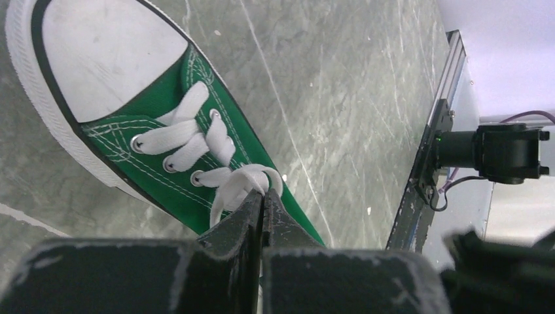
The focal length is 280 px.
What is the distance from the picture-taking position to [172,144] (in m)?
0.135

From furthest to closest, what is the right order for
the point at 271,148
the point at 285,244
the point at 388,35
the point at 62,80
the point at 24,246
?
the point at 388,35 > the point at 271,148 > the point at 24,246 > the point at 62,80 > the point at 285,244

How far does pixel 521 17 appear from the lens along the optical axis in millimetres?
538

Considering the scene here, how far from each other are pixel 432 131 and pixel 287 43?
358mm

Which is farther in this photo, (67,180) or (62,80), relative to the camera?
(67,180)

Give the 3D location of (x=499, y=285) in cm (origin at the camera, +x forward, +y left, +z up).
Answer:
(12.6, -10.0, -5.7)

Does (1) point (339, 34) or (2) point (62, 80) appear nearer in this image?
(2) point (62, 80)

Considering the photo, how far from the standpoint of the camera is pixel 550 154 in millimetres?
365

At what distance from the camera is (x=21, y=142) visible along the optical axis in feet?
0.444

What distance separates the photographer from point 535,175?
14.77 inches

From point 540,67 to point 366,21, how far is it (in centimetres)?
50.8

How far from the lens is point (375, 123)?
1.205 ft

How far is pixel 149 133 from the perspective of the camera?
129mm

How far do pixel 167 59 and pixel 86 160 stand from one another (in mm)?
64

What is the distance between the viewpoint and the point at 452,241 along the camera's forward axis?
6.29 inches

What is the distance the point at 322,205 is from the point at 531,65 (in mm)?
629

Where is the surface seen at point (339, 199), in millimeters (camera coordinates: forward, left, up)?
(316, -70, -45)
